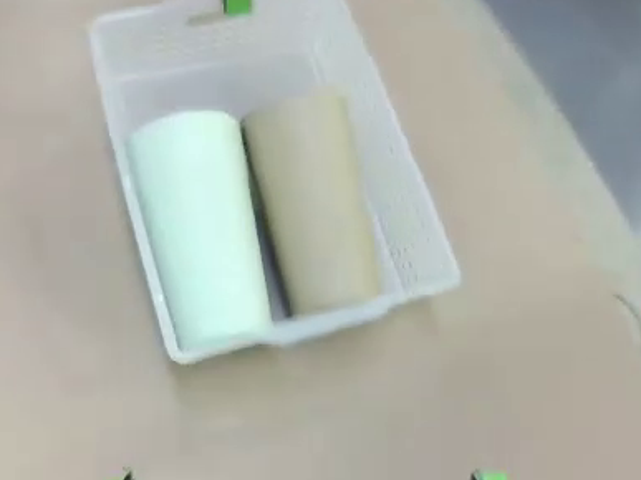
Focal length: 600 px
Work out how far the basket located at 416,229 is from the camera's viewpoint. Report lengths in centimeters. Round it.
About 46 centimeters.

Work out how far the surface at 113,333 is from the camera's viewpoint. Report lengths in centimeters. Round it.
About 43 centimeters.

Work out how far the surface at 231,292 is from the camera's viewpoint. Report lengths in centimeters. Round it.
About 39 centimeters.

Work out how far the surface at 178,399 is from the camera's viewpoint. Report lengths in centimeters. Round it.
About 41 centimeters.

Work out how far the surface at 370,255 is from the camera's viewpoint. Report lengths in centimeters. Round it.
About 43 centimeters.

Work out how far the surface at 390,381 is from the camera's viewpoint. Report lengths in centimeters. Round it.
About 45 centimeters.

